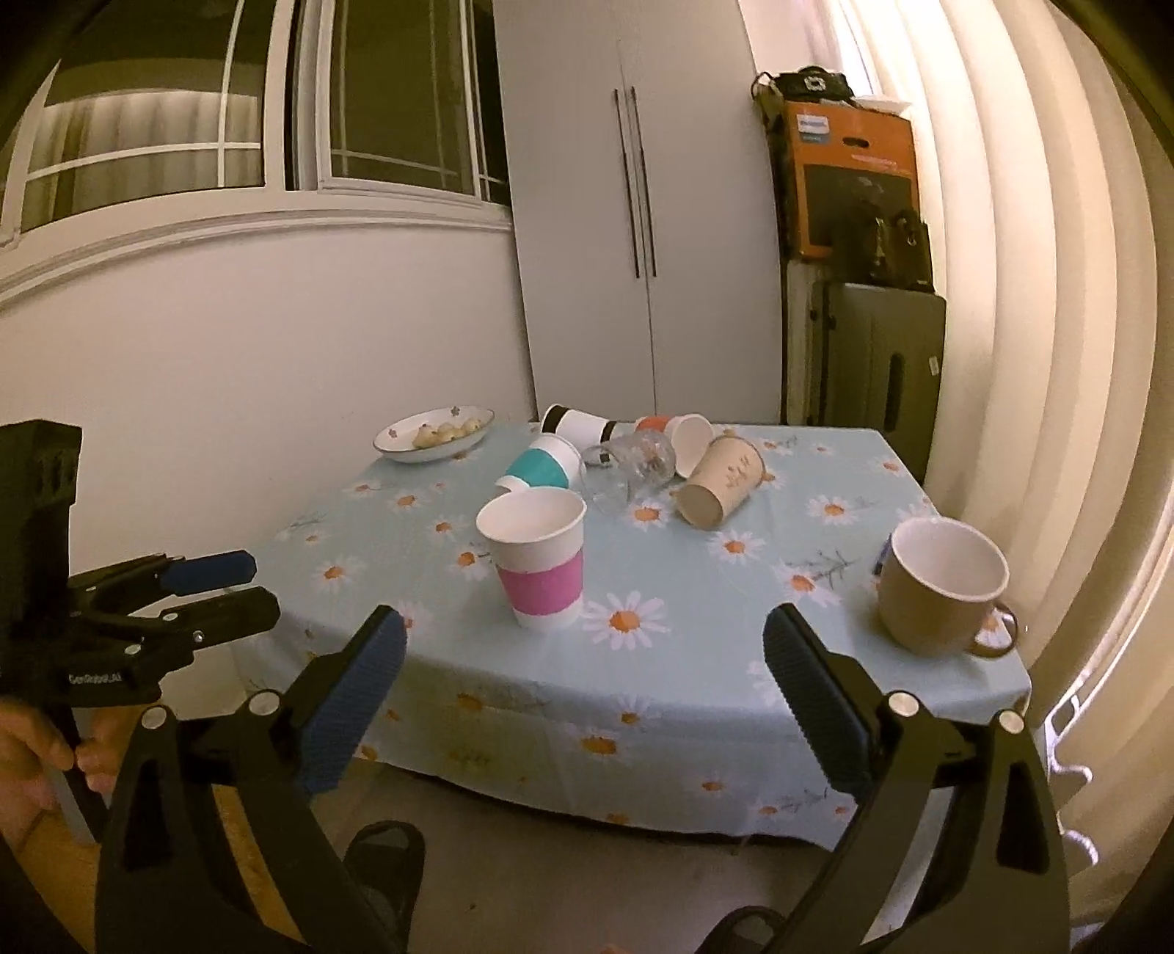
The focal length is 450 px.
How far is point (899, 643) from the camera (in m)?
0.255
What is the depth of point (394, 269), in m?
1.025
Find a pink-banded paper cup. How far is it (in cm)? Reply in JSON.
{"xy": [527, 514], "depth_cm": 33.1}
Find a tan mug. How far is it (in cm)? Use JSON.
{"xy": [943, 574], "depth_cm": 25.0}
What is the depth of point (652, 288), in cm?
155.0
